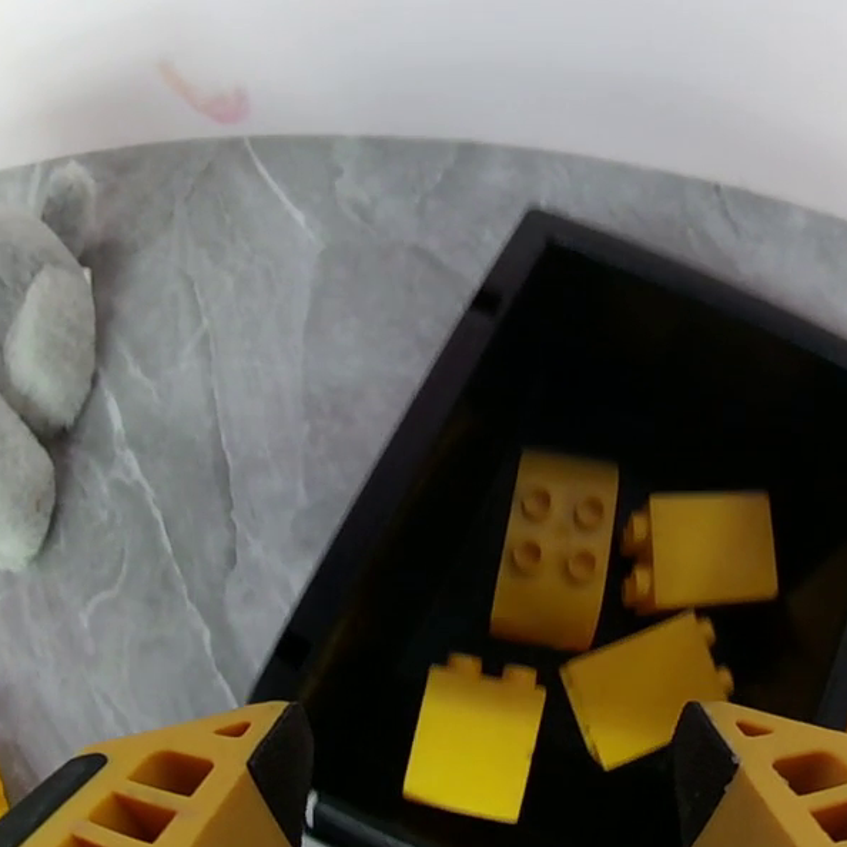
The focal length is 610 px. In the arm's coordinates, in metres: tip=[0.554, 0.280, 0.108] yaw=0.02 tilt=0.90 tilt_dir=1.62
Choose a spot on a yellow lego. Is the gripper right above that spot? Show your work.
Yellow lego: at (478, 726)
Where the gripper would land: (504, 720)
Offset right in the image ≈ -0.007 m
Offset up in the image ≈ -0.002 m
Image right, in the arm's axes = (cos(yaw), sin(yaw)) = (cos(0.02), sin(0.02)) = (1.000, 0.020)
Image up, in the arm's axes = (-sin(yaw), cos(yaw)) = (-0.020, 1.000)
Move = offset right × image right + offset up × image up = -0.007 × (1.000, 0.020) + (-0.002) × (-0.020, 1.000) = (-0.007, -0.002) m
New position = tip + move = (0.554, 0.280) + (-0.007, -0.002) = (0.547, 0.278) m
Length of the move = √((-0.007)² + (-0.002)²) = 0.007 m
Lined up (within 0.02 m)? 0.007 < 0.02, so yes
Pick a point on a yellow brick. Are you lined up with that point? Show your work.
Yellow brick: at (632, 688)
Where the gripper would land: (504, 720)
Offset right in the image ≈ 0.034 m
Offset up in the image ≈ 0.007 m
Image right, in the arm's axes = (cos(yaw), sin(yaw)) = (cos(0.02), sin(0.02)) = (1.000, 0.020)
Image up, in the arm's axes = (-sin(yaw), cos(yaw)) = (-0.020, 1.000)
Move = offset right × image right + offset up × image up = 0.034 × (1.000, 0.020) + 0.007 × (-0.020, 1.000) = (0.034, 0.008) m
New position = tip + move = (0.554, 0.280) + (0.034, 0.008) = (0.588, 0.288) m
Length of the move = √(0.034² + 0.008²) = 0.035 m
Lined up (within 0.02 m)? 0.035 ≥ 0.02, so no
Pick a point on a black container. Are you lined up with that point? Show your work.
Black container: at (596, 347)
Where the gripper would land: (504, 720)
Offset right in the image ≈ 0.029 m
Offset up in the image ≈ 0.107 m
Image right, in the arm's axes = (cos(yaw), sin(yaw)) = (cos(0.02), sin(0.02)) = (1.000, 0.020)
Image up, in the arm's axes = (-sin(yaw), cos(yaw)) = (-0.020, 1.000)
Move = offset right × image right + offset up × image up = 0.029 × (1.000, 0.020) + 0.107 × (-0.020, 1.000) = (0.027, 0.108) m
New position = tip + move = (0.554, 0.280) + (0.027, 0.108) = (0.581, 0.388) m
Length of the move = √(0.027² + 0.108²) = 0.111 m
Lined up (within 0.02 m)? 0.111 ≥ 0.02, so no
